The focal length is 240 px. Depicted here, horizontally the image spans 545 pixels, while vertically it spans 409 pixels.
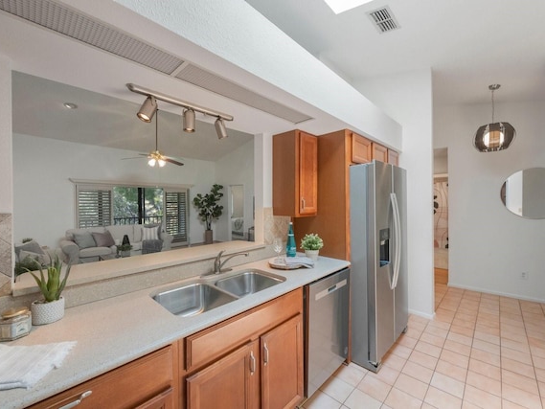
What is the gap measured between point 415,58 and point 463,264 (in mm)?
3150

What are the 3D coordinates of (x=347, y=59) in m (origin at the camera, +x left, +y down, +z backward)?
(-0.85, -1.63, -2.73)

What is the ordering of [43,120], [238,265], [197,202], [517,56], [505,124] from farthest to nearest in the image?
[197,202], [43,120], [505,124], [517,56], [238,265]

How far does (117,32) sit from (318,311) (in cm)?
186

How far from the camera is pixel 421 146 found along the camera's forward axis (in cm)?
288

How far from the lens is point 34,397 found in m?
0.70

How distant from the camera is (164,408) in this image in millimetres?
970

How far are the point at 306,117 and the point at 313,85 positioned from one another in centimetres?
26

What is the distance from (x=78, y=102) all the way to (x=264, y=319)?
4.62 m

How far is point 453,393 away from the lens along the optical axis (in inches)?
67.8

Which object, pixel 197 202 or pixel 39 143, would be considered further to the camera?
pixel 197 202

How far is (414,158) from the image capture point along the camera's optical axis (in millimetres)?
2913

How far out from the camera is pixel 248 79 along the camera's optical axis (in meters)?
1.24

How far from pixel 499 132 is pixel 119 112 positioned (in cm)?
577

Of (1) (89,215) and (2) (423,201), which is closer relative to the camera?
(2) (423,201)

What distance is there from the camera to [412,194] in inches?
115

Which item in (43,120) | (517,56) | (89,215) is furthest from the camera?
(89,215)

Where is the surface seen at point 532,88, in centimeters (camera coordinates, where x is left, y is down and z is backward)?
(-324, -145, -298)

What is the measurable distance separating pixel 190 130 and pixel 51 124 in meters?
4.79

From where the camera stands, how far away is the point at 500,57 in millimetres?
2461

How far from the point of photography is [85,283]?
4.32ft

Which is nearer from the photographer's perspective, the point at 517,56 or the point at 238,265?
the point at 238,265

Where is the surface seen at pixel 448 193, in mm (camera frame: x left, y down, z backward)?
(-2884, -189, -3930)
